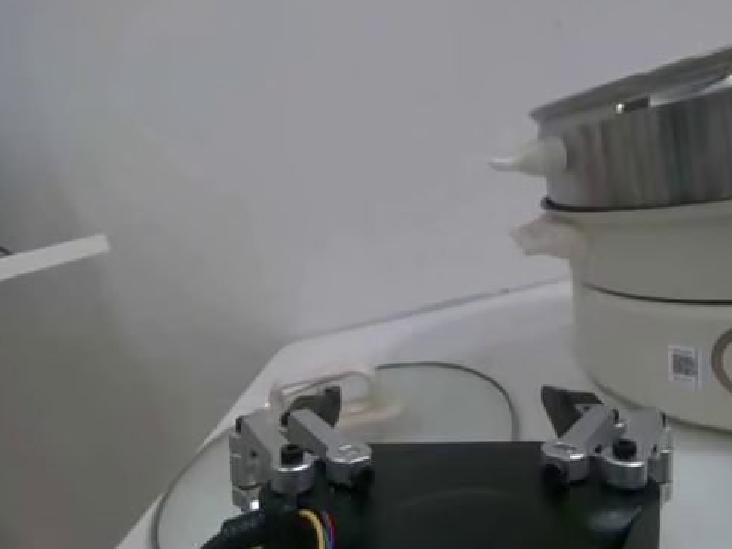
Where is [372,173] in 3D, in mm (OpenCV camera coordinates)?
(11, -137, 680)

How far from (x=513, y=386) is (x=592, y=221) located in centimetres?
18.0

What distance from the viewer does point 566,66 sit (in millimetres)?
612

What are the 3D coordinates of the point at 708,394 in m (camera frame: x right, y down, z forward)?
(0.200, 0.070, 0.272)

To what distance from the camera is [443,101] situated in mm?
645

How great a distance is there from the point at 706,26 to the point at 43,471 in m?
1.179

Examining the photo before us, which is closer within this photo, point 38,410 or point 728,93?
point 728,93

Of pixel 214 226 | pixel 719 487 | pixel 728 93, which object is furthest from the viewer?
pixel 214 226

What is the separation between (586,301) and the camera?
1.159ft

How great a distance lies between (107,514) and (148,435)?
180 millimetres

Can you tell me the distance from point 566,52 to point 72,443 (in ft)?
3.094

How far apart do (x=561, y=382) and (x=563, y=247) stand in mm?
136

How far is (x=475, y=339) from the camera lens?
559mm

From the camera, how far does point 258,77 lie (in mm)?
671

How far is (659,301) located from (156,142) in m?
0.656

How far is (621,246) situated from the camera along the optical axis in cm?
29.5

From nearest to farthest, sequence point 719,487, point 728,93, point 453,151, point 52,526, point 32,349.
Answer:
1. point 728,93
2. point 719,487
3. point 453,151
4. point 32,349
5. point 52,526

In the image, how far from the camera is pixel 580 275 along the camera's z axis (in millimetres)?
350

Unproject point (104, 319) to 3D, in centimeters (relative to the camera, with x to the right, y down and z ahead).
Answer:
(-38.8, 6.7, 78.8)

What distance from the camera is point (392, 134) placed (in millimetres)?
664

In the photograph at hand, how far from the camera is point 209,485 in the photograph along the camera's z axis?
0.416 meters

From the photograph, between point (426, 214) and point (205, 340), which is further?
point (205, 340)

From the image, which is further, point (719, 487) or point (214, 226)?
point (214, 226)
